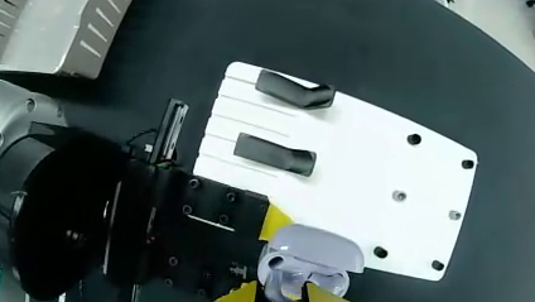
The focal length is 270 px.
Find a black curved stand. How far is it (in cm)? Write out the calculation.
Position in the image: (274, 156)
Edges: (235, 144), (313, 165)
Apparent span = √((313 − 235)² + (165 − 144)²) = 81 px
Physical span ≈ 6.8 cm
Distance = focal length × physical span ÷ apparent span = 270 × 6.8 ÷ 81 = 22.7 cm
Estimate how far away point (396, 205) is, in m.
0.255
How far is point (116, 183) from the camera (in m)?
0.121
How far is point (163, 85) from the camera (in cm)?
24.9
